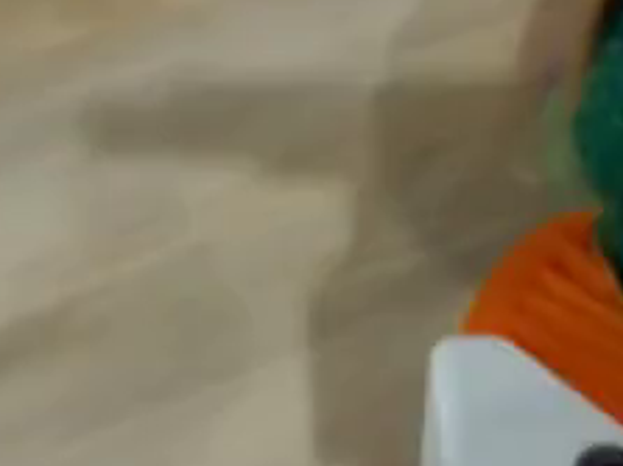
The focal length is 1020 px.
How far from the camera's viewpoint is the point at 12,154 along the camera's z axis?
40.9cm

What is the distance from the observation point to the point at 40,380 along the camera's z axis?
39.8 cm

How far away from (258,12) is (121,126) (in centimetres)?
7.1

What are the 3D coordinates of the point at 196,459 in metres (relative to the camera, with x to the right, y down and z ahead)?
(-0.043, 0.087, 0.394)

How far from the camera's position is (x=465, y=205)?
40.7cm

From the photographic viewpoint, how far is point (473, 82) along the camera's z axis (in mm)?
413

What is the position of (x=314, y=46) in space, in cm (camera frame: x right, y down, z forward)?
(0.2, -7.5, 41.4)

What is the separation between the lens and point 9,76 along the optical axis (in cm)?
41.2

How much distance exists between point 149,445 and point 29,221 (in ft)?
0.323

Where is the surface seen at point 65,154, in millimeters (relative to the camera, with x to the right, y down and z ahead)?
(-95, -30, 409)

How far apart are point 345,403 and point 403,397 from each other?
2.3 cm

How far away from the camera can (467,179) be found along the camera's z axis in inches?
16.05

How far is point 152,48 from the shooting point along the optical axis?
41.4cm

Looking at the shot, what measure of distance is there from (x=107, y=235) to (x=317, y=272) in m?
0.083

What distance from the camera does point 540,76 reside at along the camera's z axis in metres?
0.413

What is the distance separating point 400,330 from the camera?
1.313 ft
